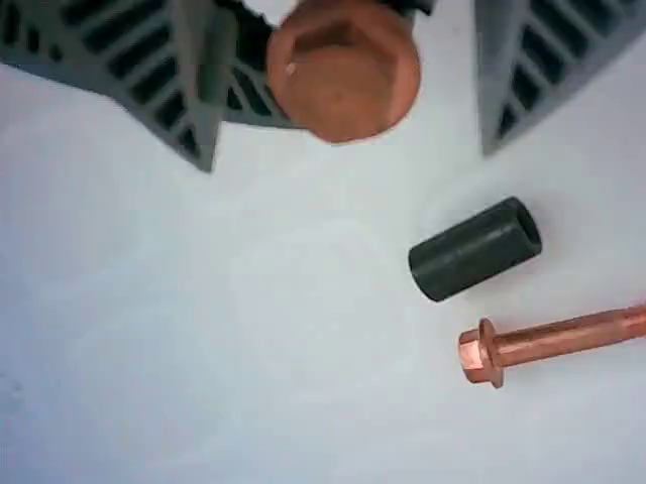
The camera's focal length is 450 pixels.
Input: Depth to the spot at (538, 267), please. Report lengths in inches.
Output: 12.6 inches
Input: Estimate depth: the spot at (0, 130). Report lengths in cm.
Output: 28.5 centimeters
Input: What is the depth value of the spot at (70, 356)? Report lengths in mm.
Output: 255 millimeters
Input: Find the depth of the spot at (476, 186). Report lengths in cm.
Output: 33.2 centimeters
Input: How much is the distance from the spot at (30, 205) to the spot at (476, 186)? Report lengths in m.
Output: 0.293 meters
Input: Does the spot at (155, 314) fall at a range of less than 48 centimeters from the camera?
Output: Yep
